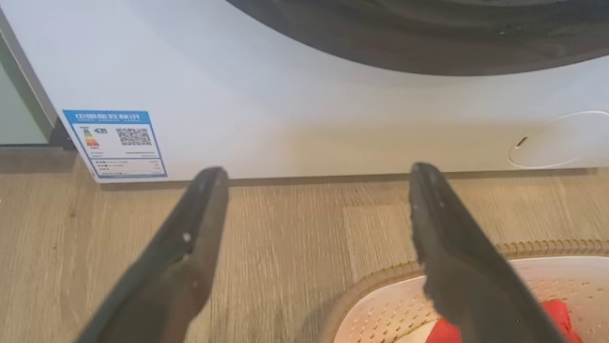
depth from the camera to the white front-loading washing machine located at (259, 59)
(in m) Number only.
0.334
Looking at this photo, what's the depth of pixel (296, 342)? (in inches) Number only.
17.3
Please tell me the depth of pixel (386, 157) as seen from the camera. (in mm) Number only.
473
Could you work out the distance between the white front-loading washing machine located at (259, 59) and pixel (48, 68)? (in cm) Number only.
15.0
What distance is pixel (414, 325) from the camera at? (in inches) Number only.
15.3
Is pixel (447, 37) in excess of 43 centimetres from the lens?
no
